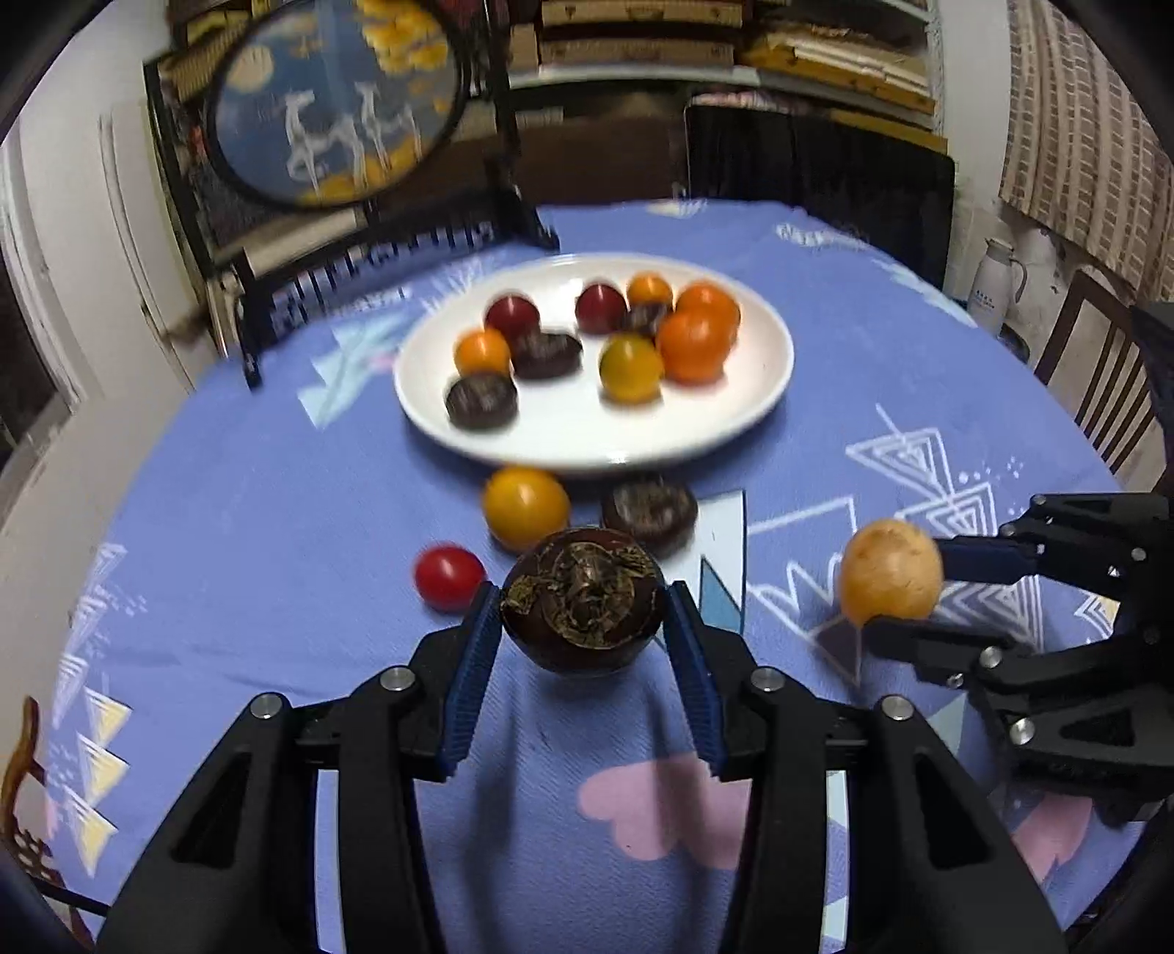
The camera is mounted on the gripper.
i wonder if the dark chestnut is wider than 1.9 centimeters
Yes or no?
Yes
which is deeper the dark chestnut or the tabletop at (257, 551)
tabletop
